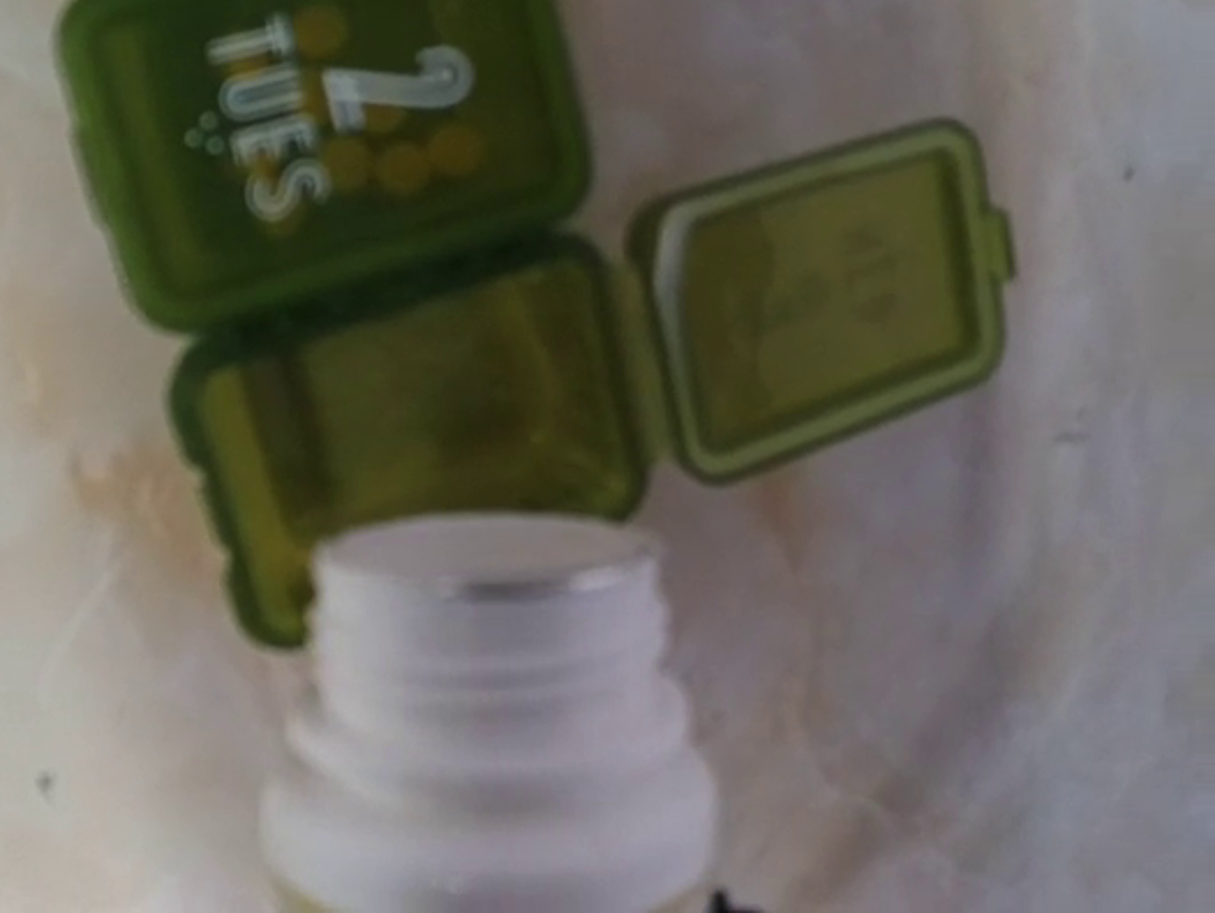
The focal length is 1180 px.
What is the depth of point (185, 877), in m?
0.13
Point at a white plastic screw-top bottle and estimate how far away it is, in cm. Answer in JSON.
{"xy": [495, 761], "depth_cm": 7.0}
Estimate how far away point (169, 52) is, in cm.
8.8
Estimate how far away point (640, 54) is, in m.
0.12
